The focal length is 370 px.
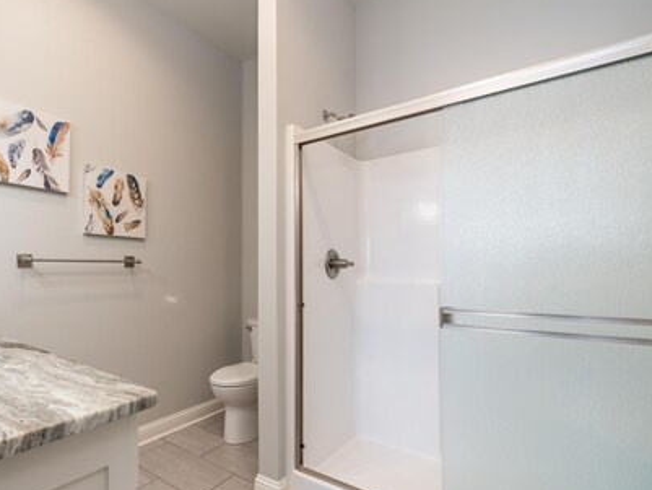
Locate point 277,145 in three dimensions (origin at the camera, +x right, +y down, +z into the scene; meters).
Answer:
(-0.24, -0.43, 1.69)

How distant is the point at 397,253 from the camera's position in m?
2.23

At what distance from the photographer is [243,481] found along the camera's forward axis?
1.64 meters

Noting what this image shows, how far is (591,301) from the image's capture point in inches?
50.8

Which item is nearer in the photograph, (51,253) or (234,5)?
(51,253)

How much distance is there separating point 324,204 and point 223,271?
1.10 meters

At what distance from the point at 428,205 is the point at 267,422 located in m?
1.41

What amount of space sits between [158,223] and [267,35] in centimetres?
118

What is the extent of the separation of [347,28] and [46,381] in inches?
96.9

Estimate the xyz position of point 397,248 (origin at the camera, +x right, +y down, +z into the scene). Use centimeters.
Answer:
(36, 4, 224)

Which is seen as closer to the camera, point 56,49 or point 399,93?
point 56,49

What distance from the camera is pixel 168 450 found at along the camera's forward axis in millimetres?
1855

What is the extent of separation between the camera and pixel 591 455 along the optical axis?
1243 millimetres

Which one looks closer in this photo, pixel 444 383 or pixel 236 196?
pixel 444 383

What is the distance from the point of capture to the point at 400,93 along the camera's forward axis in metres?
2.41

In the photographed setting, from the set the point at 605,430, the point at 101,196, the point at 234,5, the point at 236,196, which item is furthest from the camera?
the point at 236,196

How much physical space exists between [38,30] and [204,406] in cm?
230

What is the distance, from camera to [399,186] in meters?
2.25

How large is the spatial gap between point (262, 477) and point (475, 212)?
139 cm

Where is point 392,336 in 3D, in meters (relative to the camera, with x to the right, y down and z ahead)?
(0.34, 0.54, 2.19)

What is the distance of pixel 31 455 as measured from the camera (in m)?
0.46

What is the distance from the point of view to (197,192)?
2.47 meters

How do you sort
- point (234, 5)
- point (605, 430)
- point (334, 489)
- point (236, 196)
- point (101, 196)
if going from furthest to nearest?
point (236, 196) > point (234, 5) > point (101, 196) > point (334, 489) > point (605, 430)
